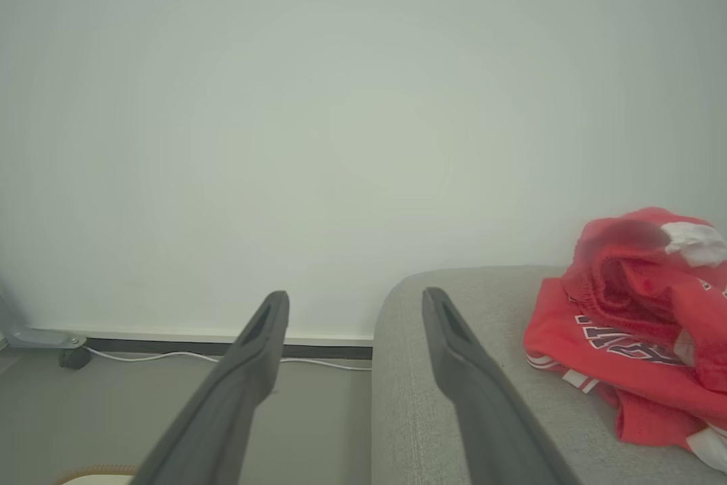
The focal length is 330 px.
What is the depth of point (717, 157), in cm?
54.1
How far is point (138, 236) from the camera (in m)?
0.715
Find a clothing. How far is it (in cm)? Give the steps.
Position in the image: (654, 331)
Edges: (637, 443), (709, 224)
Span in pixels = sqrt((709 - 637)^2 + (443 - 224)^2) = 231 px
Real span ≈ 17.4 cm
Depth = focal length * real span / span in pixels = 330 * 17.4 / 231 = 24.9 cm
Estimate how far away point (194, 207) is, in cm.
67.3
